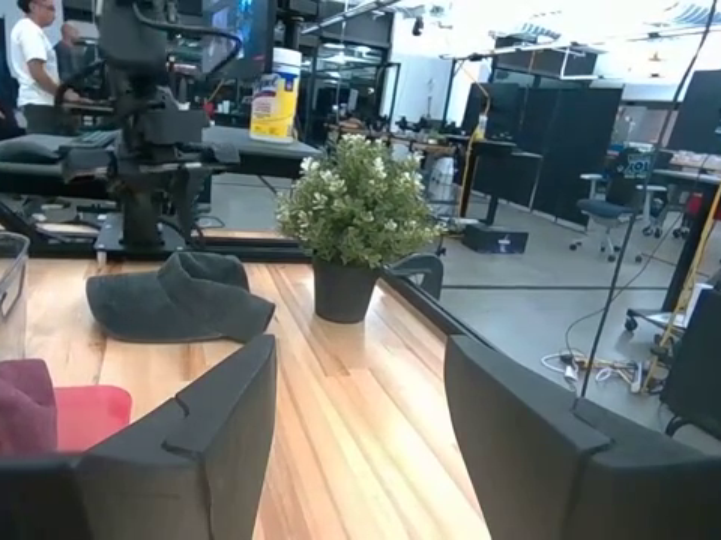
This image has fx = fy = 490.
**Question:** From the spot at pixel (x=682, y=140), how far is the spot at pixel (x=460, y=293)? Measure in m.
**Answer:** approximately 1.507 metres

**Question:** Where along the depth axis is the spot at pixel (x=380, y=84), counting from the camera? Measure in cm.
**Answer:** approximately 488.9 centimetres

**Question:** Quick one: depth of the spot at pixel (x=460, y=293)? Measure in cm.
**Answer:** approximately 318.6 centimetres

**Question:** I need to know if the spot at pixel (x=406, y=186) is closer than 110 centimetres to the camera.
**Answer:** yes

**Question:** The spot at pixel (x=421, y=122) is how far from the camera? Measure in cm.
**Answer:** approximately 496.3 centimetres

